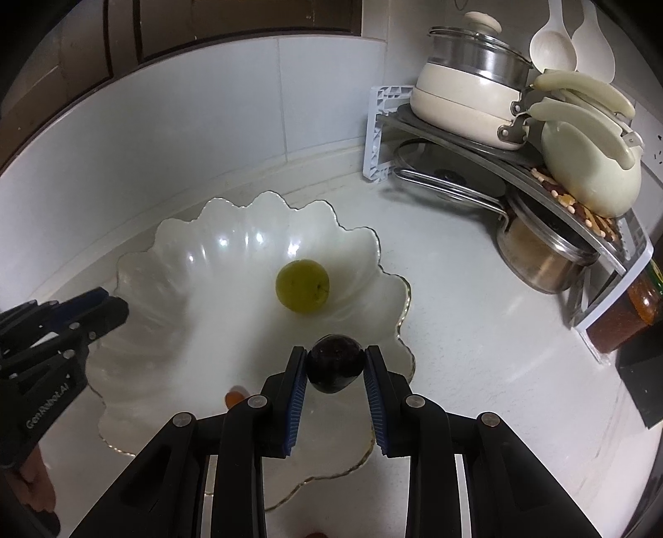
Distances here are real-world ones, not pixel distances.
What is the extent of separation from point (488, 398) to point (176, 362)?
0.975 feet

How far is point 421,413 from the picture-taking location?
6.8 cm

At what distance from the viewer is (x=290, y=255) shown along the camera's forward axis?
10.34 inches

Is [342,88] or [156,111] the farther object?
[342,88]

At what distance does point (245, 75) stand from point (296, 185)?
7.64 inches

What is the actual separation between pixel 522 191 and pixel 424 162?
212 mm

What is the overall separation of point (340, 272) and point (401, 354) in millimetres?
106

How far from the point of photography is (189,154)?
25.6 cm

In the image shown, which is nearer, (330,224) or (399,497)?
(399,497)

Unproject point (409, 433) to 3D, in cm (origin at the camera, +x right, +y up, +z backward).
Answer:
(2.2, -4.5, -6.6)

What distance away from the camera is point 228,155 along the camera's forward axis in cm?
29.2

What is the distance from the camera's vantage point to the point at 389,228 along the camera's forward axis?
0.332 metres

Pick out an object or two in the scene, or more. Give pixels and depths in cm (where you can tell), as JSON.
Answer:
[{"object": "jar", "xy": [630, 319]}, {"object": "bowl", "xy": [137, 265], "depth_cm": 20.6}, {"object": "corner rack", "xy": [373, 131], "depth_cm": 31.3}, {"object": "orange fruit", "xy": [234, 396]}, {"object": "dark grape", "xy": [335, 367], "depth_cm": 10.5}, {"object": "steel pot", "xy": [543, 257], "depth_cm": 23.4}]

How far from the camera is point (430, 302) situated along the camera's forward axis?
0.259 m

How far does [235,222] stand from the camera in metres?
0.254

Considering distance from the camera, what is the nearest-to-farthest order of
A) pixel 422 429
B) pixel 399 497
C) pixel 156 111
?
pixel 422 429
pixel 399 497
pixel 156 111

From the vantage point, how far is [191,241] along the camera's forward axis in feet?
0.792

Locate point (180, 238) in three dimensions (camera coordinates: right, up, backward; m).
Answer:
(-0.166, 0.049, -0.236)
